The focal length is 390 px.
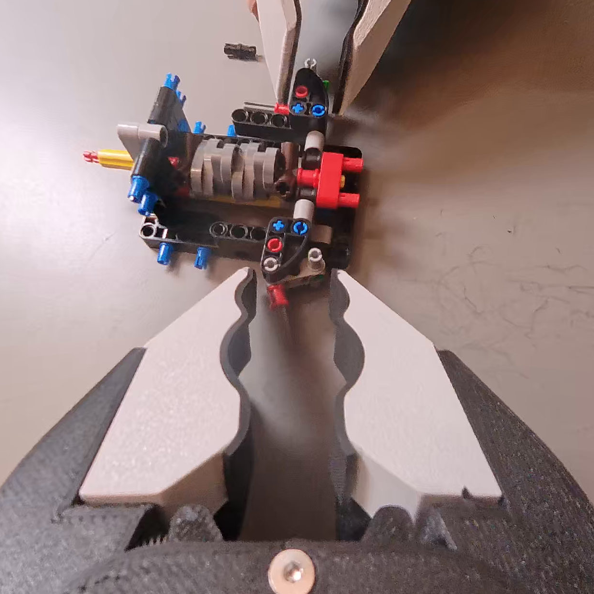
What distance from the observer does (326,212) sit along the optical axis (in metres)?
0.158

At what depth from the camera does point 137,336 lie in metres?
0.154

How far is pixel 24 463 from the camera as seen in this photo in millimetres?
67

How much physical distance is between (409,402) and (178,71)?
0.667 feet

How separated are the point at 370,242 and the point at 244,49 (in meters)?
0.122

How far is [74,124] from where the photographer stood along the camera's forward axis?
0.627ft

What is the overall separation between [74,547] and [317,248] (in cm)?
11.7

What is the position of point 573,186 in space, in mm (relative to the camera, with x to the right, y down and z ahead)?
(127, -51, 180)

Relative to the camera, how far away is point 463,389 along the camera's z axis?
8.3 cm

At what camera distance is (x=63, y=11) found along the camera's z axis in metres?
0.218

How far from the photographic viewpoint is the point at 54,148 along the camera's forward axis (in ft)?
0.610

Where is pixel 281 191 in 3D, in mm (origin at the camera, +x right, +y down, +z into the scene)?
(-6, -40, 149)

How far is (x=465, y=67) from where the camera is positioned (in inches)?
8.07

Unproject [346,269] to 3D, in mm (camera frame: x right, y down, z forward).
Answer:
(21, -12, 165)

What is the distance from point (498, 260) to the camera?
0.546 ft
